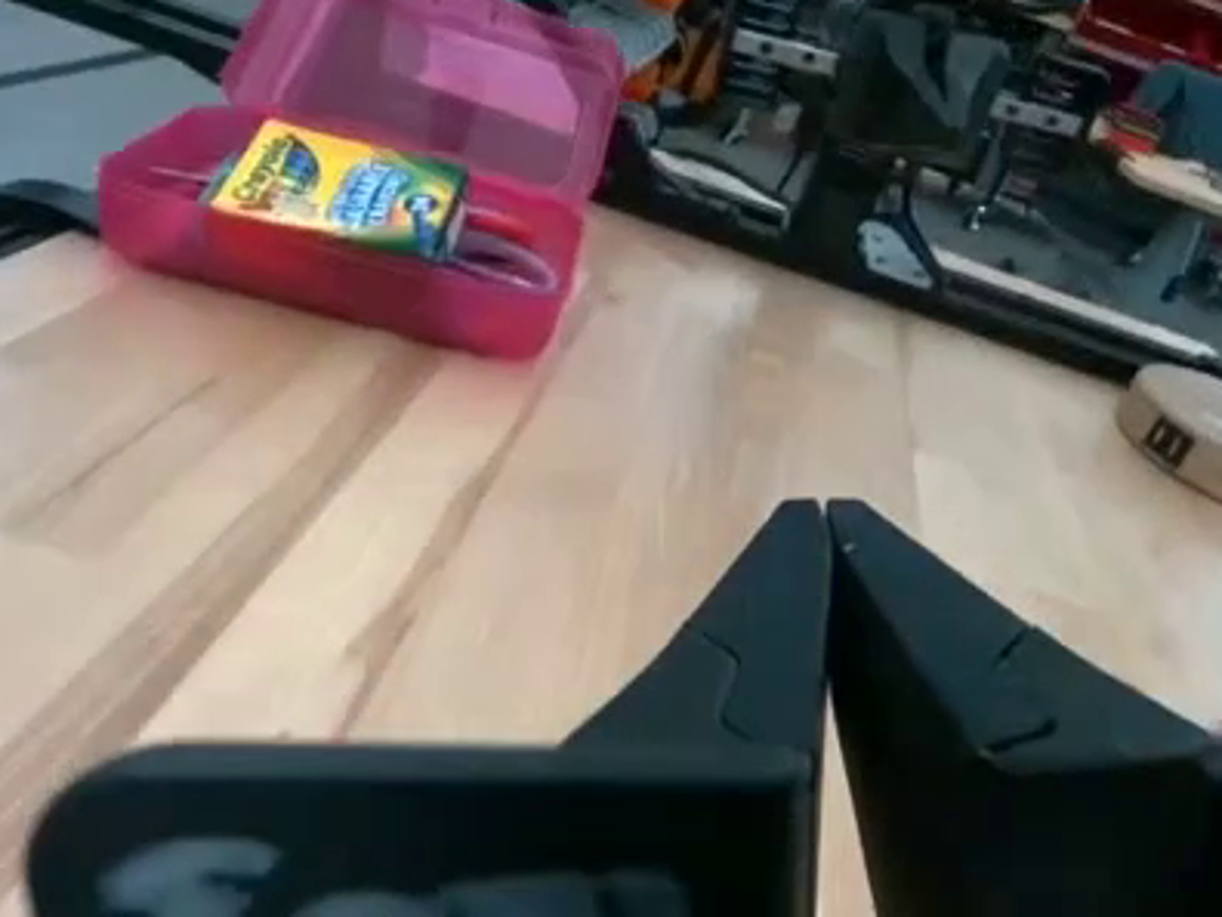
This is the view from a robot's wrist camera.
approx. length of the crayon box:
4 inches
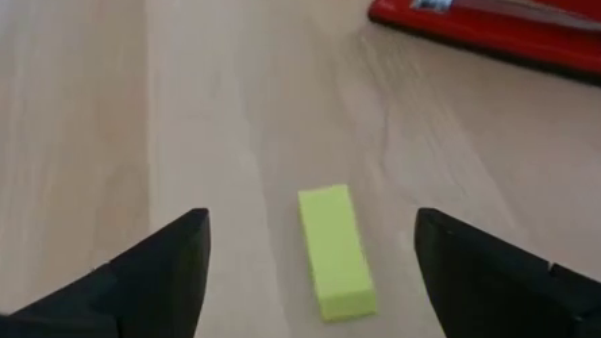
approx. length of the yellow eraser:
2 inches
